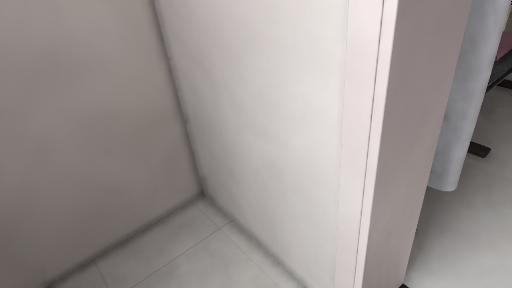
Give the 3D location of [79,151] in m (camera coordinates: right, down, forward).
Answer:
(-0.527, 0.022, 1.008)

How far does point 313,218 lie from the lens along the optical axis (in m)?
0.811

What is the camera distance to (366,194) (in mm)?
609

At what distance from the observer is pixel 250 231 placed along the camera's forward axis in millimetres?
1177

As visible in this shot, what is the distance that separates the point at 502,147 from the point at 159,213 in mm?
1458

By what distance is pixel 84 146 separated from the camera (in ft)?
3.318

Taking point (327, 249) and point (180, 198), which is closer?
point (327, 249)

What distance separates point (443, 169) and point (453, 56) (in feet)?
1.916

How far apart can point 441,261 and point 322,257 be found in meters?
0.446

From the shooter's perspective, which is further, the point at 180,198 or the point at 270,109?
the point at 180,198

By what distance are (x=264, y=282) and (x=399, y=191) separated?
56.1 cm

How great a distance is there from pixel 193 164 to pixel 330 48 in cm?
87.9

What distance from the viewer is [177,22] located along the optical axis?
36.12 inches

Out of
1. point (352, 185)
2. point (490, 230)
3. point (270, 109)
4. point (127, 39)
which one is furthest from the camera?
point (490, 230)

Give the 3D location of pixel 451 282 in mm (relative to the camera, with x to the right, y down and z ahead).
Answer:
(568, 402, 981)

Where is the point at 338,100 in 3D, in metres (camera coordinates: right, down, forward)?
(0.141, -0.074, 0.578)

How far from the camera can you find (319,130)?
25.65 inches

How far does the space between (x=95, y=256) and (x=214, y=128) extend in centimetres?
64.1

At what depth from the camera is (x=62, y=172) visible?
3.279 ft

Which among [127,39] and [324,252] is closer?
[324,252]

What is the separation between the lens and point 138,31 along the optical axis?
98.2 centimetres

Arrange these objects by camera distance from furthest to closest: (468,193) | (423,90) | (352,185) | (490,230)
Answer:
(468,193), (490,230), (352,185), (423,90)

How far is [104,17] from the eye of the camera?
0.910 metres
